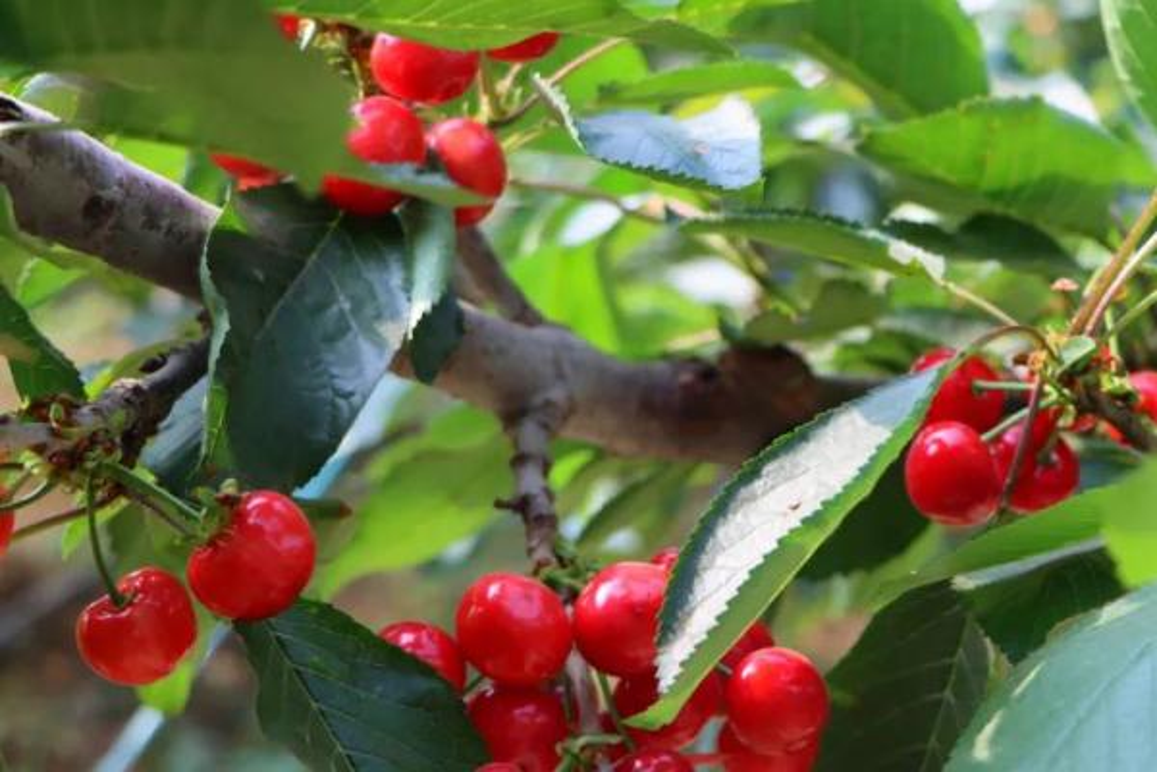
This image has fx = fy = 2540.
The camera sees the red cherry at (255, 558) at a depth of 42.6 centimeters.
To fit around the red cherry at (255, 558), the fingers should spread 2.3 centimeters.
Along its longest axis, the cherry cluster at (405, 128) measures 6.5 centimeters.
